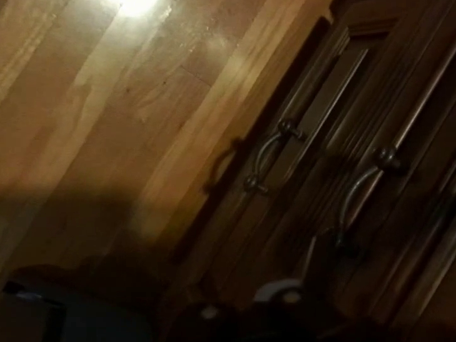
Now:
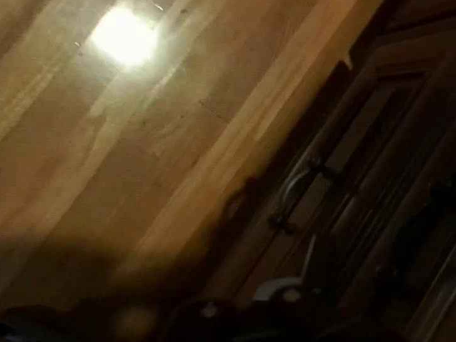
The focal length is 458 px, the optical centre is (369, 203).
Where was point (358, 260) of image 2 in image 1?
[318, 221]
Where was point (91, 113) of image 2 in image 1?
[76, 83]
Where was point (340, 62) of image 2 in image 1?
[320, 18]
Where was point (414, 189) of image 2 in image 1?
[368, 153]
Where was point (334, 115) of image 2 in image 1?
[309, 77]
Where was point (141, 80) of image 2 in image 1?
[122, 48]
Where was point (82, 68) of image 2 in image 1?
[62, 38]
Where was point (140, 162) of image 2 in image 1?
[128, 129]
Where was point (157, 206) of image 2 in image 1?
[148, 169]
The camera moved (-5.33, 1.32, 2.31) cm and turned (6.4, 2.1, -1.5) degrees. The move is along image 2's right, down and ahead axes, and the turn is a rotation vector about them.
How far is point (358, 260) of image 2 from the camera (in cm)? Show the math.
In image 1: (318, 221)
Lens distortion: small
With the camera's turn undone = (318, 221) rotated by (-6.4, -2.1, 1.5) degrees = (299, 271)
Disparity in x = 299 - 358 = -59 px
Pixels from centre = 299 - 369 = -70 px
Depth = (focal length * move right - pixels from centre * move ahead) / disparity = (458 * (-5.33) - (-70) * 2.31) / (-59) = (-2441.14 - (-161.7)) / (-59) = -2279.44 / (-59) = 38.6 cm
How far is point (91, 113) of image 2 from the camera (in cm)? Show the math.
In image 1: (76, 83)
Lens distortion: small
With the camera's turn undone = (76, 83) rotated by (-6.4, -2.1, 1.5) degrees = (62, 126)
Disparity in x = 62 - 91 = -29 px
Pixels from centre = 62 - 369 = -307 px
Depth = (focal length * move right - pixels from centre * move ahead) / disparity = (458 * (-5.33) - (-307) * 2.31) / (-29) = (-2441.14 - (-709.17)) / (-29) = -1731.97 / (-29) = 59.7 cm
